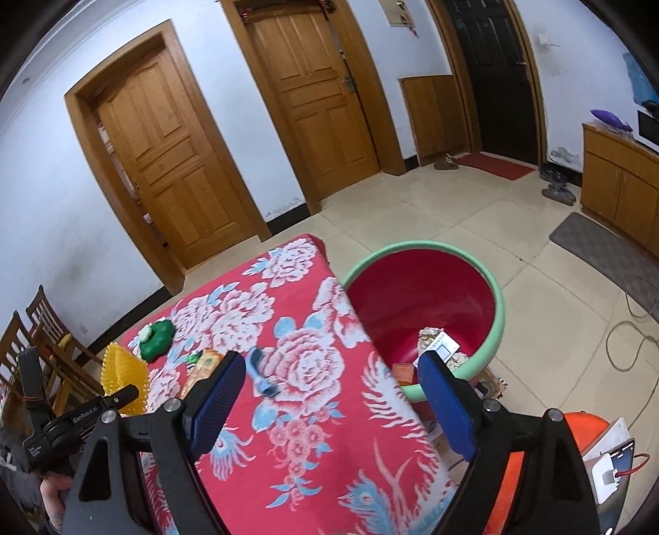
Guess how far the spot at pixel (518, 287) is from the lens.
0.84 m
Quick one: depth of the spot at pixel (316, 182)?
2.08 m
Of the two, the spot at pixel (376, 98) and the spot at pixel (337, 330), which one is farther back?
the spot at pixel (376, 98)
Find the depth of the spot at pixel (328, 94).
1.71 m
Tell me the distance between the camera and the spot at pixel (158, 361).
0.37 m
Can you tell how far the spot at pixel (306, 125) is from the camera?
1.78 m
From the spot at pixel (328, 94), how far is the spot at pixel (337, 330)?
2.21 m
